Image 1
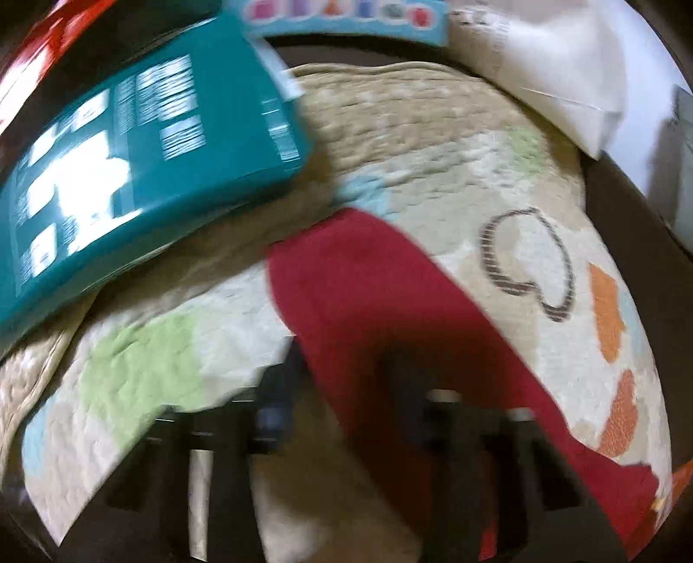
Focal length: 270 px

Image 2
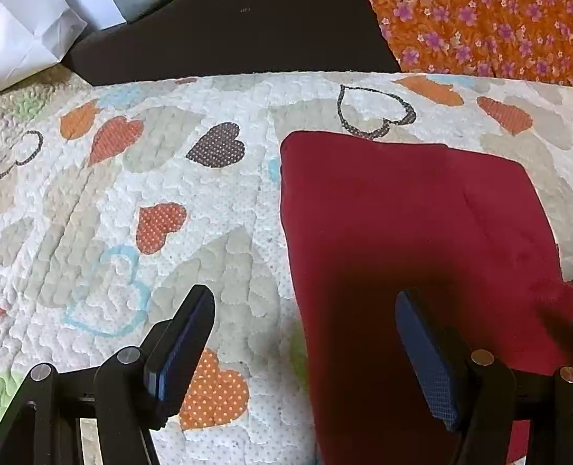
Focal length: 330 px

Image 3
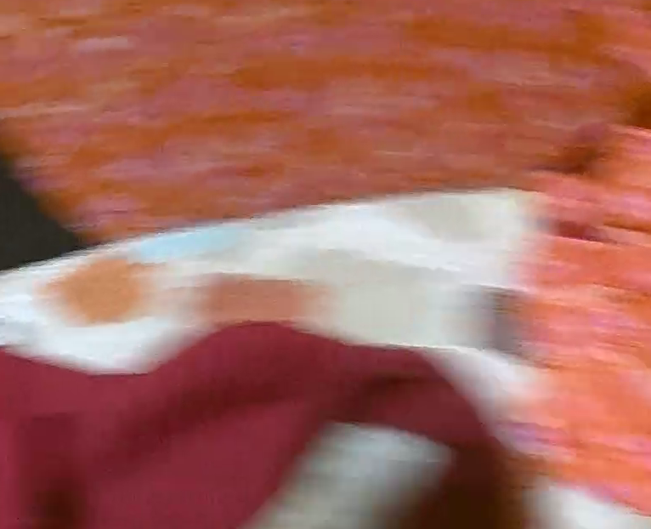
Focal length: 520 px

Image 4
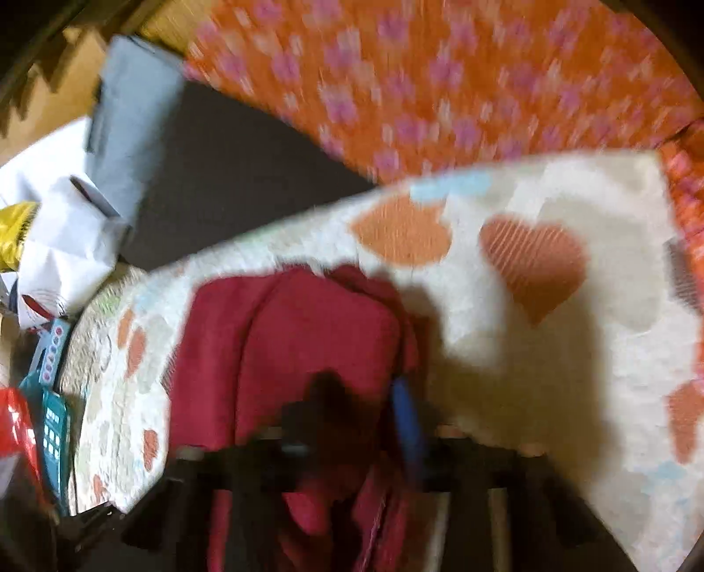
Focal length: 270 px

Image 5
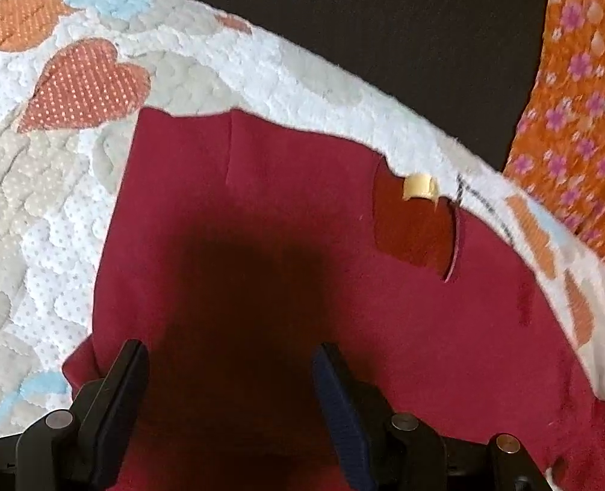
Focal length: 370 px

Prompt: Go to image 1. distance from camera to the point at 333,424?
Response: 4.1in

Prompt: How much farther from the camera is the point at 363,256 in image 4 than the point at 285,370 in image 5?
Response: 2.1in

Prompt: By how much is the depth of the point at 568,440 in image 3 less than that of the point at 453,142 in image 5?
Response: 5.6in

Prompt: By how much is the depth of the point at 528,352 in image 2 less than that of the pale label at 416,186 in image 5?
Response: 5.2in

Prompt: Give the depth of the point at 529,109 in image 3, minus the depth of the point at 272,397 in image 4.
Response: 11.8in

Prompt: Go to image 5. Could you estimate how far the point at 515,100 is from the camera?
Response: 13.9in

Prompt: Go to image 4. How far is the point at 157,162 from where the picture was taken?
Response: 11.2in

